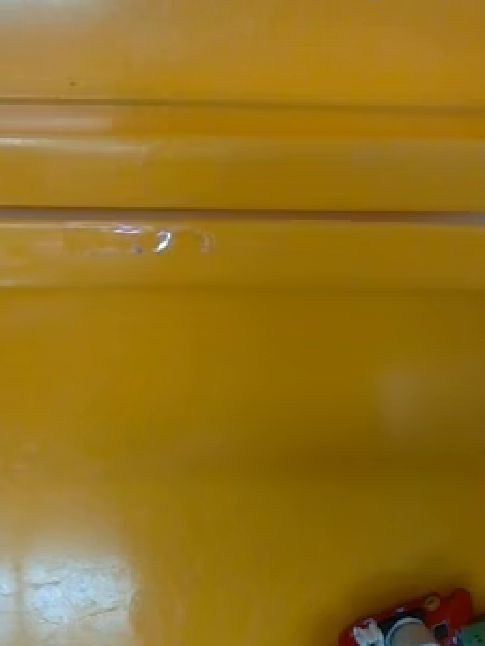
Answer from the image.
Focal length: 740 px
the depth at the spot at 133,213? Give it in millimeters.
Roughly 155mm.

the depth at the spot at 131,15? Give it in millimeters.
Roughly 201mm.

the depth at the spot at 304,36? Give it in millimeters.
Roughly 208mm.

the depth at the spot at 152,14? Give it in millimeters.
Roughly 202mm.

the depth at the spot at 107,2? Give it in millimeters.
Roughly 199mm.

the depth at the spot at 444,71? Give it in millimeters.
Roughly 215mm.

